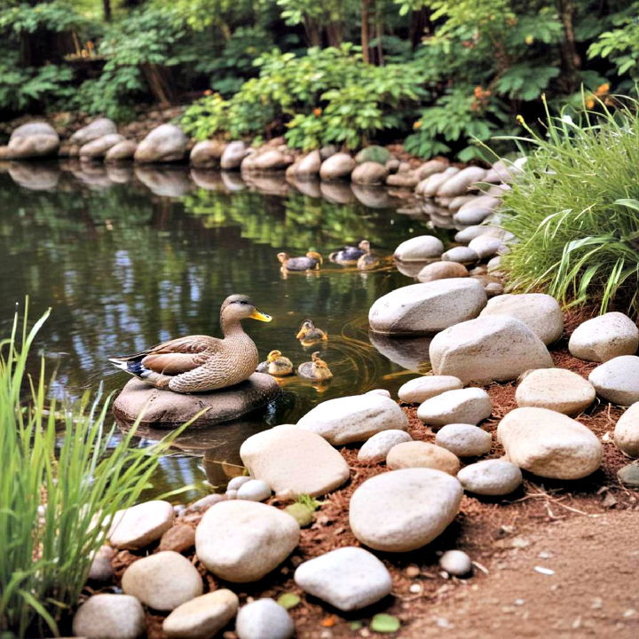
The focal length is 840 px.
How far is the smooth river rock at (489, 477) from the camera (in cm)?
360.4
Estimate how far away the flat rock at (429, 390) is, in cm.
490.2
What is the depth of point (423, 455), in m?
3.787
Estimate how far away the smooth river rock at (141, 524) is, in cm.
346.1
